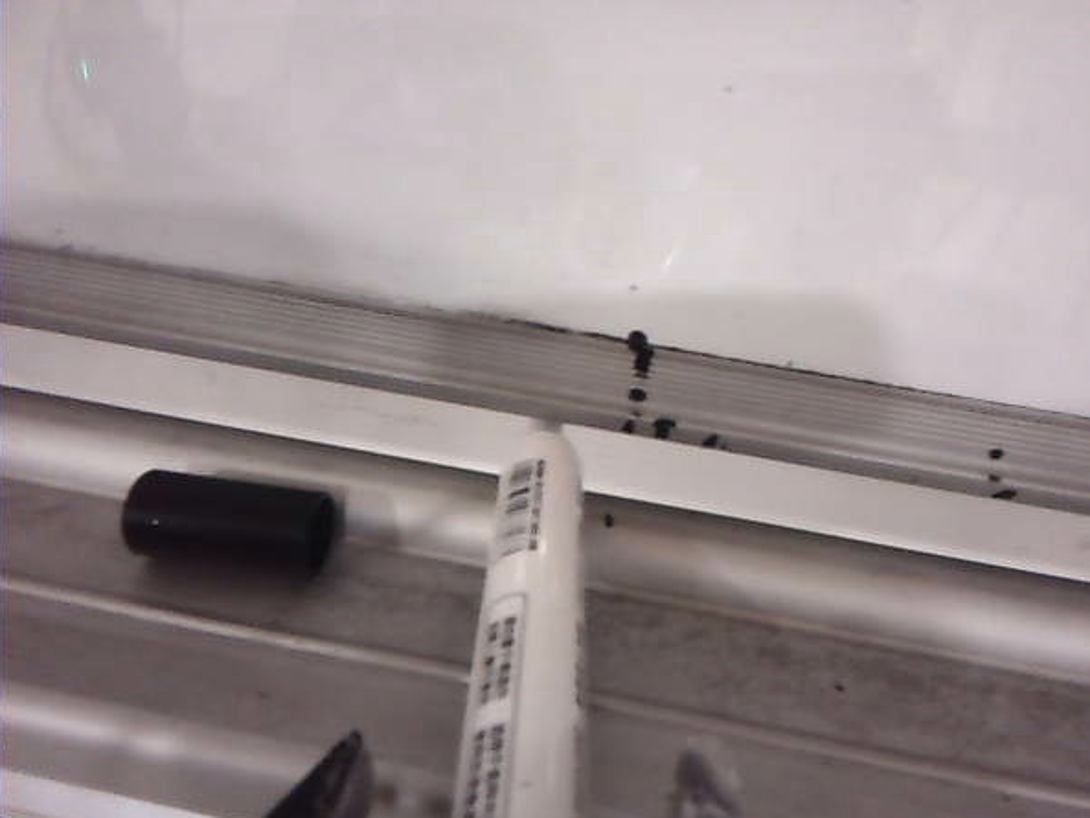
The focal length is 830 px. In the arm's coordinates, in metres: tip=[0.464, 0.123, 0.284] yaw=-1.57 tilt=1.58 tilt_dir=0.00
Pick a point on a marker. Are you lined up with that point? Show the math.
Marker: pixel (519, 681)
Where the gripper would land if it went straight down: (516, 763)
Gap right in the image ~ -0.001 m
Gap up in the image ~ 0.011 m
Image right, in the arm's axes = (cos(yaw), sin(yaw)) = (cos(-1.57), sin(-1.57)) = (0.001, -1.000)
Image up, in the arm's axes = (-sin(yaw), cos(yaw)) = (1.000, 0.001)
Move = gap right * image right + gap up * image up = -0.001 * (0.001, -1.000) + 0.011 * (1.000, 0.001) = (0.011, 0.001) m
Goal = tip + move = (0.464, 0.123) + (0.011, 0.001) = (0.475, 0.124) m
Length of the move = sqrt(0.011**2 + 0.001**2) = 0.011 m
Lined up (within 0.02 m)? 0.011 < 0.02, so yes
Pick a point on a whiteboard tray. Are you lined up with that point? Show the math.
Whiteboard tray: pixel (879, 624)
Where the gripper would land if it went straight down: (516, 763)
Gap right in the image ~ 0.059 m
Gap up in the image ~ 0.050 m
Image right, in the arm's axes = (cos(yaw), sin(yaw)) = (cos(-1.57), sin(-1.57)) = (0.001, -1.000)
Image up, in the arm's axes = (-sin(yaw), cos(yaw)) = (1.000, 0.001)
Move = gap right * image right + gap up * image up = 0.059 * (0.001, -1.000) + 0.050 * (1.000, 0.001) = (0.050, -0.059) m
Goal = tip + move = (0.464, 0.123) + (0.050, -0.059) = (0.514, 0.064) m
Length of the move = sqrt(0.050**2 + (-0.059)**2) = 0.077 m
Lined up (within 0.02 m)? 0.077 >= 0.02, so no
